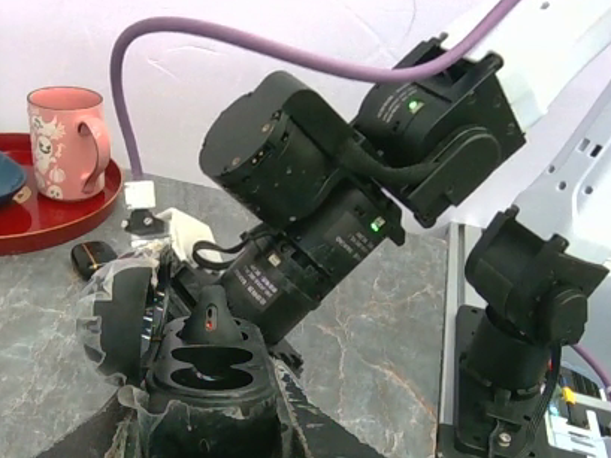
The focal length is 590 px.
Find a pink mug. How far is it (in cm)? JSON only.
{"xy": [67, 129], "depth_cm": 66.1}
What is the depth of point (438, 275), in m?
0.663
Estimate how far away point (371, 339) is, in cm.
55.7
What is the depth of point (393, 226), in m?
0.337
